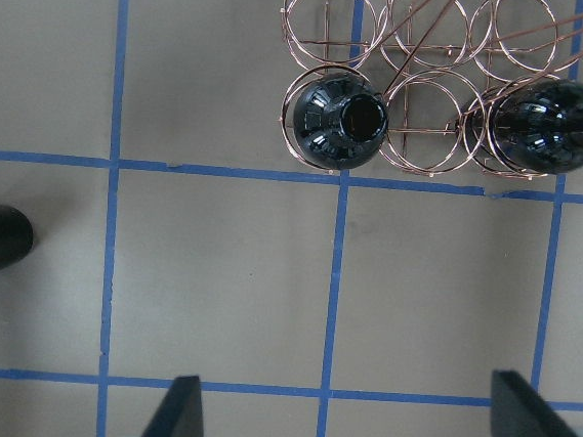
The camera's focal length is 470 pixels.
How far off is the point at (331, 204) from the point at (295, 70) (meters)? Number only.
0.147

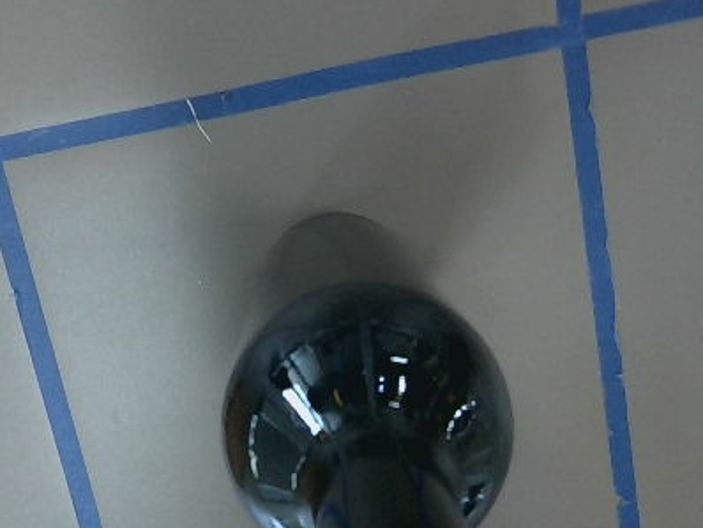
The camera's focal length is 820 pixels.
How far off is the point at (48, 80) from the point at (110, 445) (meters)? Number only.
0.159

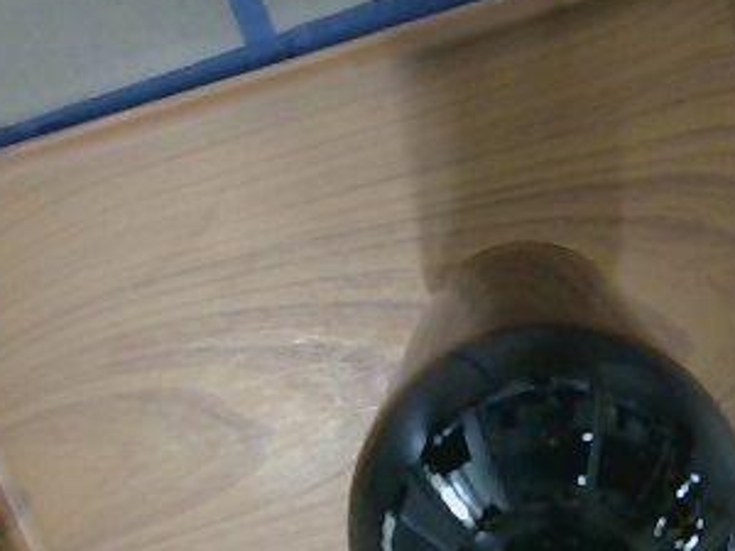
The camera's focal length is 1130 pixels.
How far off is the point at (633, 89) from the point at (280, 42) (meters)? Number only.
0.113

